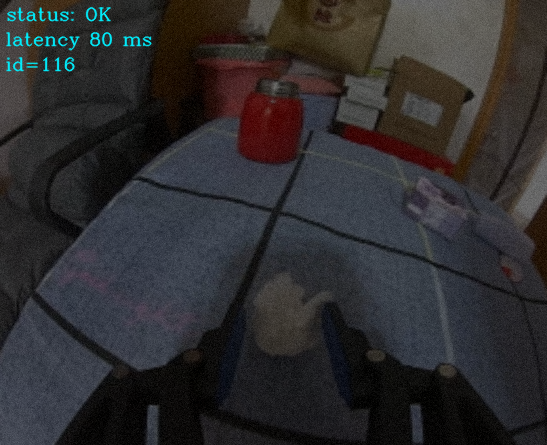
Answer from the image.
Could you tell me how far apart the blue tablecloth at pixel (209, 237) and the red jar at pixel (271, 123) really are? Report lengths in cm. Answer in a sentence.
Measured point to point, the blue tablecloth at pixel (209, 237) and the red jar at pixel (271, 123) are 16.1 centimetres apart.
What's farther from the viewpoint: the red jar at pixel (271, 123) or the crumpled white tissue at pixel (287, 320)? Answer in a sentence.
Comparing the crumpled white tissue at pixel (287, 320) and the red jar at pixel (271, 123), the more distant object is the red jar.
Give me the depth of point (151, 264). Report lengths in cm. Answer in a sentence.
Relative to the camera, point (151, 264) sits at a depth of 15.9 centimetres.
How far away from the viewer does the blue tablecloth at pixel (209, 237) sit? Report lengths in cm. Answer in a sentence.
In this image, the depth of the blue tablecloth at pixel (209, 237) is roughly 18.6 centimetres.
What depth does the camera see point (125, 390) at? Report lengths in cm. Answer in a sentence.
Relative to the camera, point (125, 390) sits at a depth of 5.2 centimetres.
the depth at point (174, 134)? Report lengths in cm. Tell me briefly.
The distance between the lens and point (174, 134) is 65.6 centimetres.
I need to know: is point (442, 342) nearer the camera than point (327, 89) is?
Yes.
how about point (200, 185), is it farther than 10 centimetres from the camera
Yes.
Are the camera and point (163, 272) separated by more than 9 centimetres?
Yes.
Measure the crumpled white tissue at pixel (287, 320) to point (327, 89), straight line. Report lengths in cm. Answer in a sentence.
Between the crumpled white tissue at pixel (287, 320) and point (327, 89), the distance is 73.1 centimetres.
